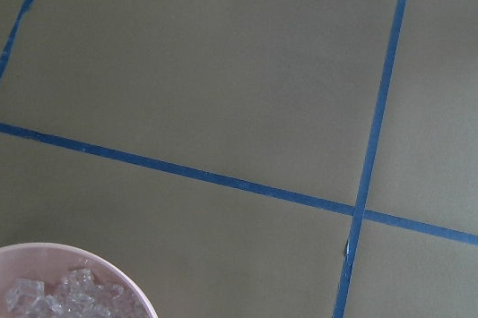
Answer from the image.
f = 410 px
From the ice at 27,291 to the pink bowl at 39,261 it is 45mm.
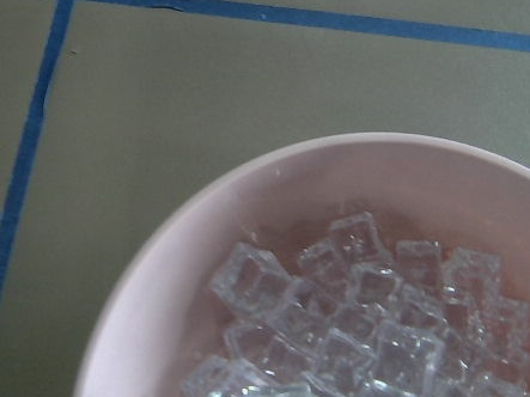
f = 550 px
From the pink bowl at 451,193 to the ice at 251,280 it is 89mm.
